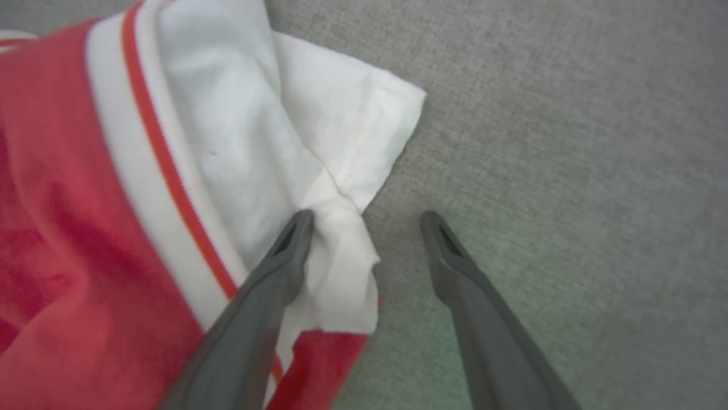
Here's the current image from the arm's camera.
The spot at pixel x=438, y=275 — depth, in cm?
Approximately 8.4 cm.

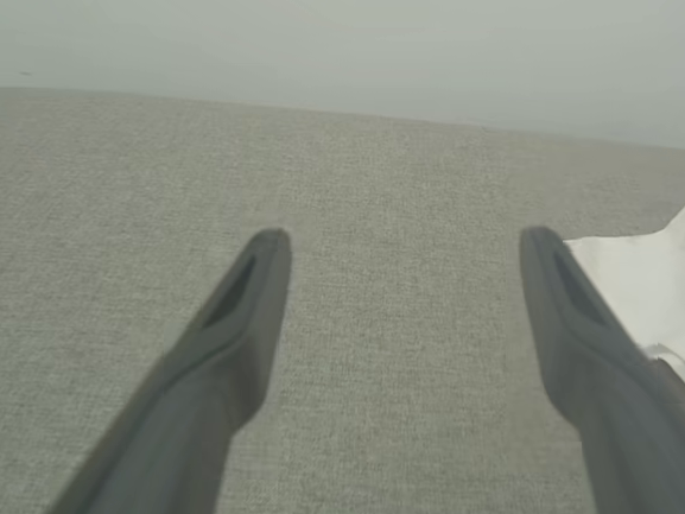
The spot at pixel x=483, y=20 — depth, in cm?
Approximately 54.6 cm.

